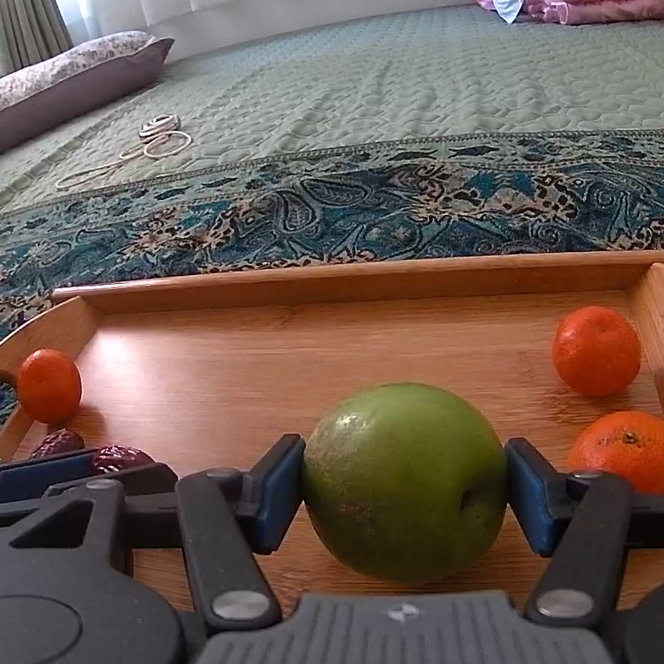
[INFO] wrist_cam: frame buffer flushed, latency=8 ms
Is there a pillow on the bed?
Yes, there is.
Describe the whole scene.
A gripper with dark jaws holds a round green fruit over a wooden tray that also has small orange fruits and some dark red wrinkled ones. Behind the tray is a bed with a pale green quilted cover, a patterned teal border and a pillow.
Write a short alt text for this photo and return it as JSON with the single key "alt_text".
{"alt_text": "A gripper holding a round green fruit over a wooden tray beside a bed"}
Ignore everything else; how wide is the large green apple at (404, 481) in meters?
Best guess: 0.048m.
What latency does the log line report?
The log line reports a latency of 8 ms.
